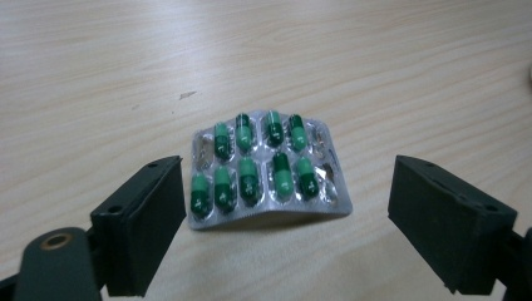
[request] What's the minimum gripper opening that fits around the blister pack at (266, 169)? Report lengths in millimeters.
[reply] About 76 mm across.
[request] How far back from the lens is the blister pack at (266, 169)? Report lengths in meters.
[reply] 0.125 m from the camera.
